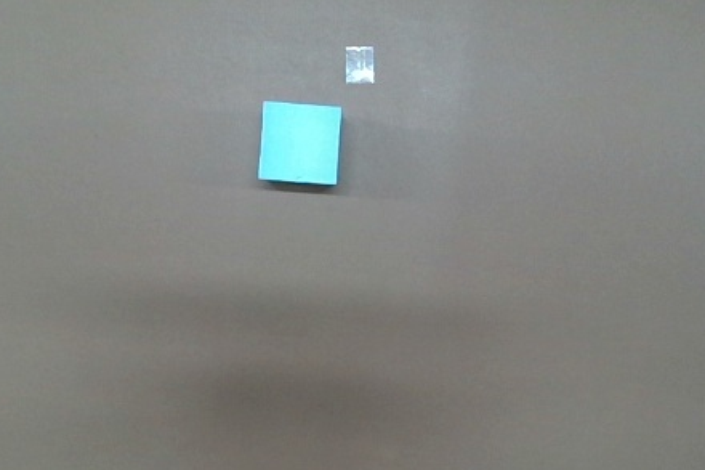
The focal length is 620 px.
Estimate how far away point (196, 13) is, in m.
0.523
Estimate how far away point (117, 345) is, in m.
0.574
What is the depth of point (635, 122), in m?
0.527
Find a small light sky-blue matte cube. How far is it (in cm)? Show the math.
Pixel: (298, 133)
Edges: (262, 140), (339, 146)
Size in the image = sqrt((339 - 262)**2 + (146 - 140)**2) = 77 px
Actual size ~ 6.1 cm
Distance = focal length * actual size / size in the image = 620 * 6.1 / 77 = 49.1 cm
